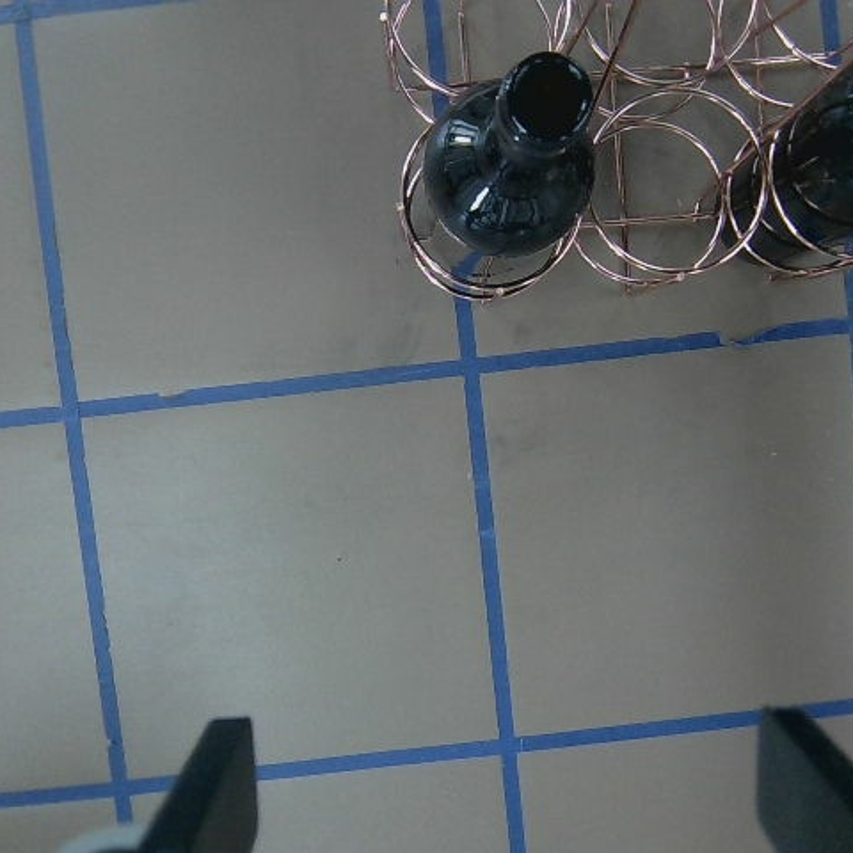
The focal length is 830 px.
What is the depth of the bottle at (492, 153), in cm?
33.8
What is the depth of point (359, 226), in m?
0.498
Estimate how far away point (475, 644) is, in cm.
51.6
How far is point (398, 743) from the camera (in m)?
0.519
